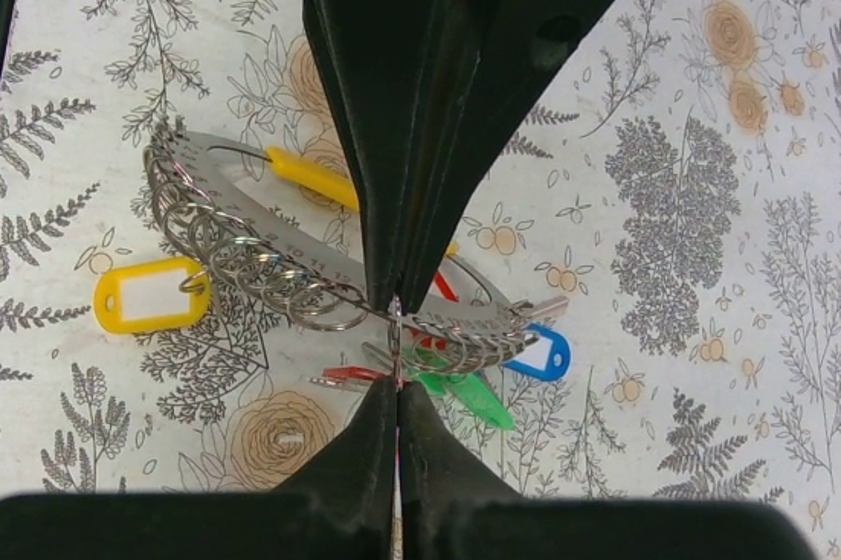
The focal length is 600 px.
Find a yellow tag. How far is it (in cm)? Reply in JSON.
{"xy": [141, 298], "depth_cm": 19.2}
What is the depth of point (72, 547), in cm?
3.2
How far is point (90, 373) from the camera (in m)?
0.198
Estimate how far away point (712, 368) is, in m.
0.300
